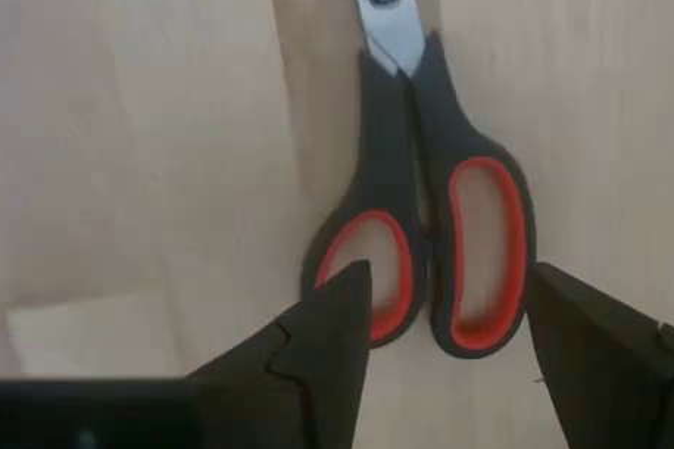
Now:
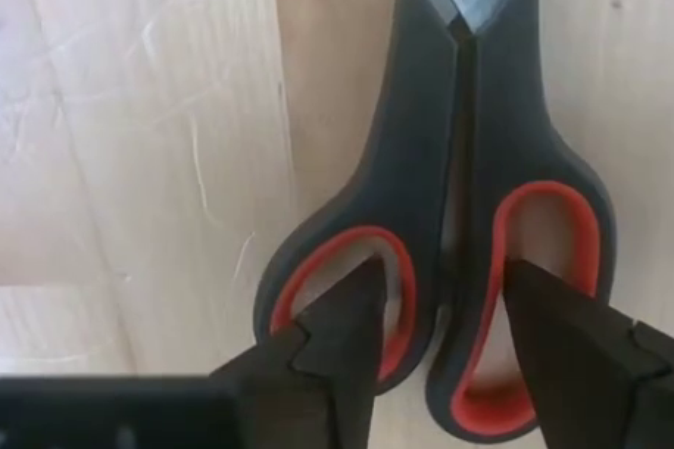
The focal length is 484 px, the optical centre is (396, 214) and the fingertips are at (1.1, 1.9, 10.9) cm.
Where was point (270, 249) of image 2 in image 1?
[307, 244]
